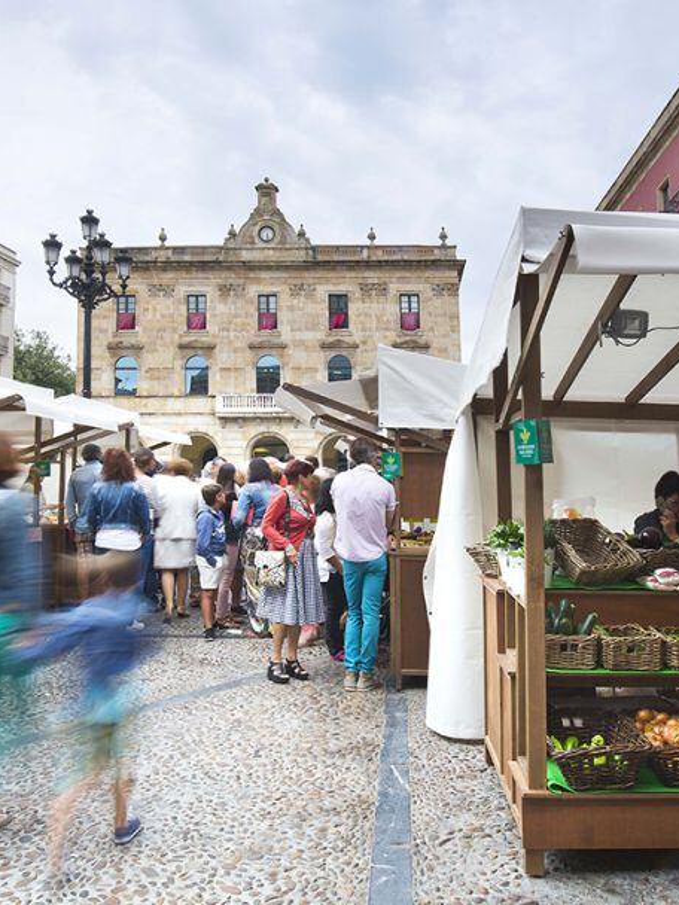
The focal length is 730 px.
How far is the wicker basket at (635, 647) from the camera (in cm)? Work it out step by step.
Opposite edges: (599, 647), (663, 647)
Physical size ~ 26.2 cm
Size in pixels = 663 - 599 = 64 px
Depth = focal length * physical size / size in pixels = 730 * 26.2 / 64 = 298.8 cm
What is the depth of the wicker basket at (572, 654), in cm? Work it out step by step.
Opposite edges: (545, 651), (598, 651)
Physical size ~ 21.8 cm
Size in pixels = 598 - 545 = 53 px
Depth = focal length * physical size / size in pixels = 730 * 21.8 / 53 = 300.3 cm
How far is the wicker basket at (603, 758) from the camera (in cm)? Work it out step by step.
Opposite edges: (548, 752), (645, 752)
Physical size ~ 37.1 cm
Size in pixels = 645 - 548 = 97 px
Depth = focal length * physical size / size in pixels = 730 * 37.1 / 97 = 279.2 cm
